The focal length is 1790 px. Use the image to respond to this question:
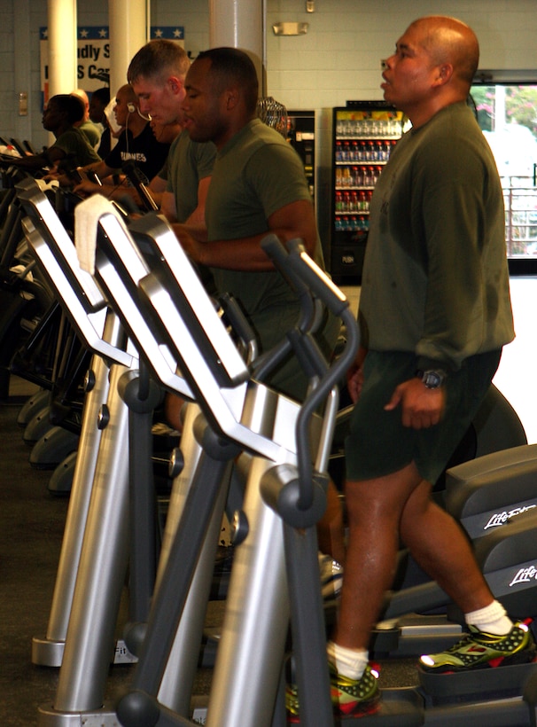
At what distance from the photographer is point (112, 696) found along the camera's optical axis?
4.06 metres

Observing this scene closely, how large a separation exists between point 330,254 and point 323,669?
19.7m

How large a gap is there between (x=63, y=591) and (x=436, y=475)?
3.46ft

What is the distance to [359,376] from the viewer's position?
4.15m

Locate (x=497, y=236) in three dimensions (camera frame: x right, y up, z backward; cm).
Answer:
(46, 26, -363)

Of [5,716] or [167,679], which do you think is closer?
[167,679]

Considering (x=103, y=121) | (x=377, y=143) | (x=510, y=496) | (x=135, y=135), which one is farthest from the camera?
(x=377, y=143)

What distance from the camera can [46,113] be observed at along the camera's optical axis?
1214 cm

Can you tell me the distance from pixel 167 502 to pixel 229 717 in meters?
3.39

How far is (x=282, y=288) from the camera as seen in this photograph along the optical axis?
14.8 ft

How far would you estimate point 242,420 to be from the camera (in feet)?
7.39

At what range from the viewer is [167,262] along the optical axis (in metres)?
2.11

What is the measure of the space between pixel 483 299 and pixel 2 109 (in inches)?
755

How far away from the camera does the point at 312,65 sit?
70.7 ft

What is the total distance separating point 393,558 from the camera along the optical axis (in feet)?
11.9

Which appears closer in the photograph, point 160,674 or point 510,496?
point 160,674

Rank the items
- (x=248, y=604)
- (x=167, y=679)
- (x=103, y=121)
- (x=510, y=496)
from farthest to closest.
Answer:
(x=103, y=121) → (x=510, y=496) → (x=167, y=679) → (x=248, y=604)

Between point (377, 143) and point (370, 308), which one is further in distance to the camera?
point (377, 143)

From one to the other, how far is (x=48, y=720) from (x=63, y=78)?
16.0m

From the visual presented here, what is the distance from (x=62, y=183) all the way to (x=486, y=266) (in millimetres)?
4729

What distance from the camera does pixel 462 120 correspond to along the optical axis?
3.60 m

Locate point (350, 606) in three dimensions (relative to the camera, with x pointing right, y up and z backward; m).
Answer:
(0.16, -0.49, -3.60)

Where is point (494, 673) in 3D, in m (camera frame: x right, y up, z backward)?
(0.49, -0.68, -3.91)
